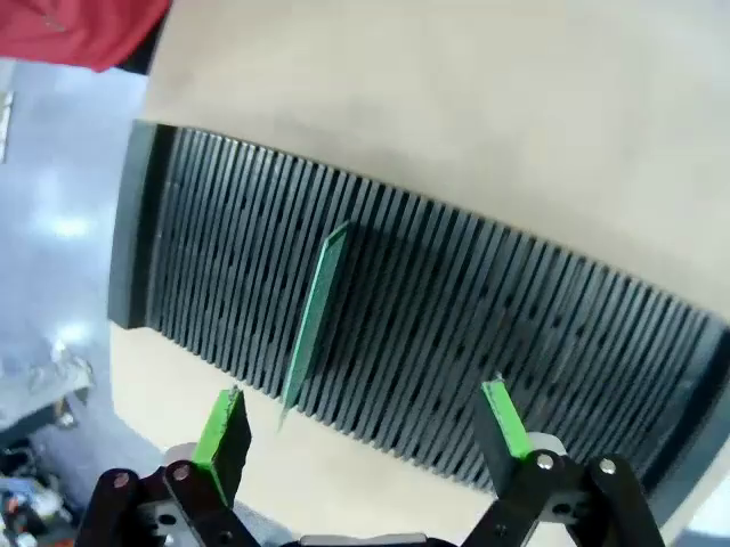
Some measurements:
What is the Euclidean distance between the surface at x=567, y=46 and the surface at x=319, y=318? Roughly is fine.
Just about 247 millimetres.

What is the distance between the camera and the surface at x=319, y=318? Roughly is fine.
271 millimetres, roughly.

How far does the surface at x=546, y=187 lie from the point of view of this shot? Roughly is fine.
About 239 millimetres.

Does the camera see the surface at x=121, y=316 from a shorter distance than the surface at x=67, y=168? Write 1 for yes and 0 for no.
1

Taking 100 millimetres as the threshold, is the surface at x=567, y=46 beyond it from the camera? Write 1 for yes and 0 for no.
1

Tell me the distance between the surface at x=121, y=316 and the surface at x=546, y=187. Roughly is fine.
Somewhere around 353 millimetres.

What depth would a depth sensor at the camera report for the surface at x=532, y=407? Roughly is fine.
Estimated at 241 millimetres.

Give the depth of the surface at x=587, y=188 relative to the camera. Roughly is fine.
Roughly 230 millimetres.

